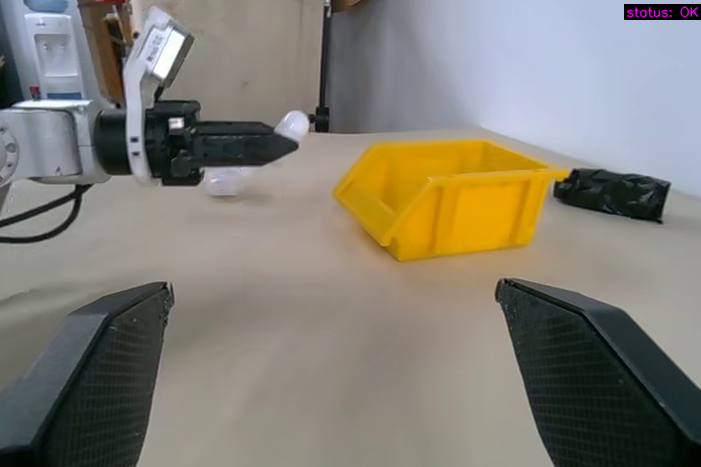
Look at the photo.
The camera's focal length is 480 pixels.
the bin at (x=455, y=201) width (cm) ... 19.6
